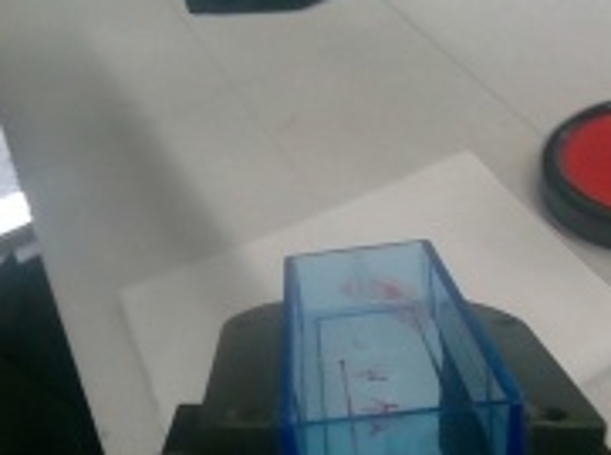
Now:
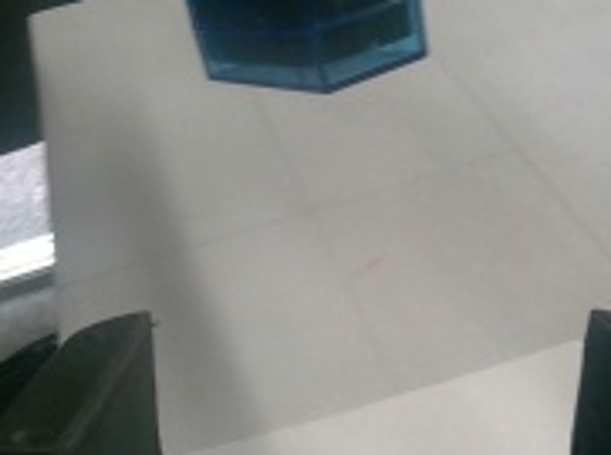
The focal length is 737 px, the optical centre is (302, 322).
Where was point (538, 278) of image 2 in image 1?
[431, 111]
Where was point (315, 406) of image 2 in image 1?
[259, 227]
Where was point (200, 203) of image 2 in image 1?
[137, 94]
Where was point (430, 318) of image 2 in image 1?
[345, 152]
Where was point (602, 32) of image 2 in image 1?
out of view
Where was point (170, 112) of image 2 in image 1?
[97, 26]
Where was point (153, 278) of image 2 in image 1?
[105, 155]
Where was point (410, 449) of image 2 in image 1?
[340, 245]
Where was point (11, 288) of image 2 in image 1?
out of view
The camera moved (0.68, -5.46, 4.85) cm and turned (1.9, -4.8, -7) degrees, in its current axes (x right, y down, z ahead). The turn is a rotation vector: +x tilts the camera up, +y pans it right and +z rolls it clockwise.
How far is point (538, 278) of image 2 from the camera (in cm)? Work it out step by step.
In image 1: (431, 111)
Lens distortion: small
Without the rotation = (431, 111) rotated by (-1.9, 4.8, 7) degrees = (518, 154)
Disparity in y = 154 − 278 = -124 px
Pixels from centre = 154 − 322 = -168 px
Depth = (focal length × move down − pixels from centre × move ahead) / disparity = (737 × (-5.46) − (-168) × 4.85) / (-124) = (-4024.02 − (-814.8)) / (-124) = -3209.22 / (-124) = 25.9 cm
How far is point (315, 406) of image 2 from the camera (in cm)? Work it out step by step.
In image 1: (259, 227)
Lens distortion: small
Without the rotation = (259, 227) rotated by (-1.9, 4.8, 7) degrees = (331, 251)
Disparity in y = 251 − 406 = -155 px
Pixels from centre = 251 − 322 = -71 px
Depth = (focal length × move down − pixels from centre × move ahead) / disparity = (737 × (-5.46) − (-71) × 4.85) / (-155) = (-4024.02 − (-344.35)) / (-155) = -3679.67 / (-155) = 23.7 cm
